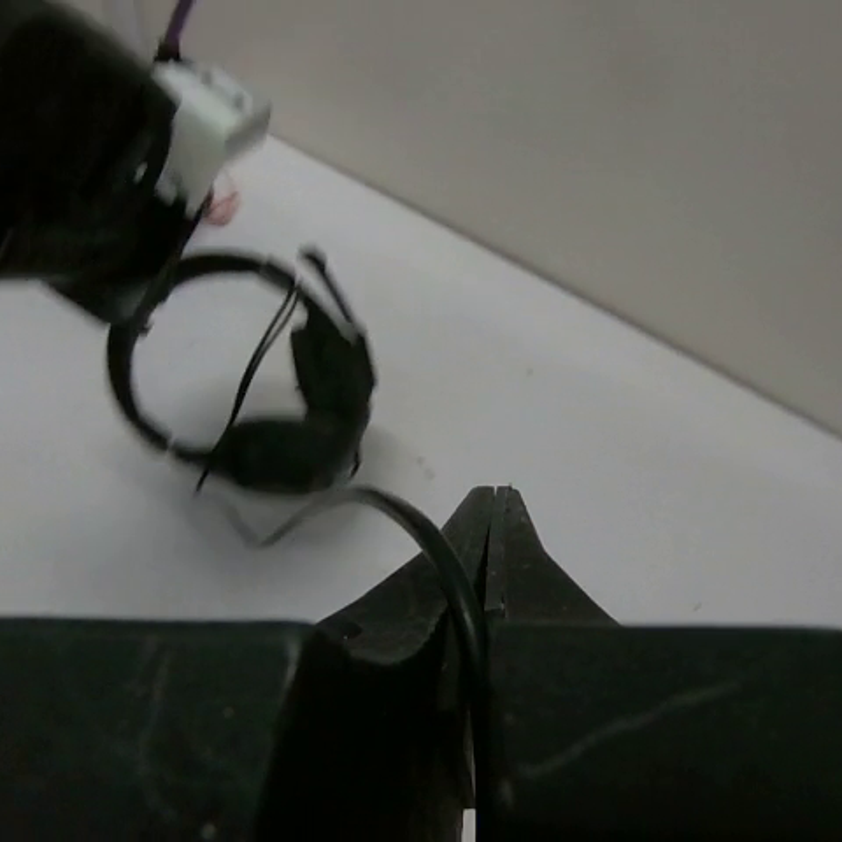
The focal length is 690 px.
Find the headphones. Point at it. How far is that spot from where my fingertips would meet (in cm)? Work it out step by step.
Where the fingertips would meet: at (493, 504), depth ≈ 14.9 cm
Headphones: at (272, 455), depth ≈ 45.8 cm
Ahead = object depth − fingertip depth = 45.8 − 14.9 = 30.9 cm
Right of the fingertips ≈ -15.9 cm
Down from the fingertips ≈ 0.7 cm
Distance = √(ahead² + right² + down²) = √(30.9² + (-15.9)² + 0.7²) = 34.8 cm
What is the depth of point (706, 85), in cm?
59.5
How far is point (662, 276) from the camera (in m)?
0.738
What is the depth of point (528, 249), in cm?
79.3
